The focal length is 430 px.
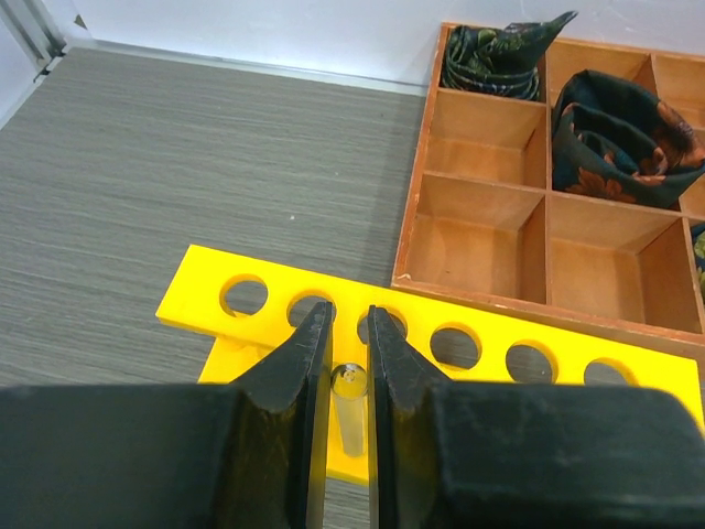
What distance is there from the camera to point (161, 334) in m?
0.278

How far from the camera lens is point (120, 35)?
442 millimetres

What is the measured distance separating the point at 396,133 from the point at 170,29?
0.257 metres

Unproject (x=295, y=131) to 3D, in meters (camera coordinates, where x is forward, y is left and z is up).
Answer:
(0.369, 0.048, 0.115)

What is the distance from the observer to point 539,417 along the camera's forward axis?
0.033 metres

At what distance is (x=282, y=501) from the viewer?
6.3 cm

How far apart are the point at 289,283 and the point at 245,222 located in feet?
0.472

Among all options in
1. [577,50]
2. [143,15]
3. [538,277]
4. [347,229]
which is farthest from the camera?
[143,15]

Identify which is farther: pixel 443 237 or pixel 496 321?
pixel 443 237

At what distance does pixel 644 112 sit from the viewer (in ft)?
0.913

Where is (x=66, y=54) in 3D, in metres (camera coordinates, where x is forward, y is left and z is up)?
(0.423, 0.284, 0.210)

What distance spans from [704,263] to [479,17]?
0.254m

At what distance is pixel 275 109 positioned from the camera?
15.07 inches

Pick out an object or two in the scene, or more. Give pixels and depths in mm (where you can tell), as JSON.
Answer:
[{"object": "wooden compartment tray", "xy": [485, 243], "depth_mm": 309}, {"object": "yellow tube rack", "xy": [496, 331], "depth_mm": 182}, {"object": "clear test tube", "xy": [350, 402]}]

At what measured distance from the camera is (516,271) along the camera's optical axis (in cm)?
29.7

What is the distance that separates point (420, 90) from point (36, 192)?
0.339 metres

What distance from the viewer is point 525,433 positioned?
3.2 cm

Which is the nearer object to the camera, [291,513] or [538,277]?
[291,513]
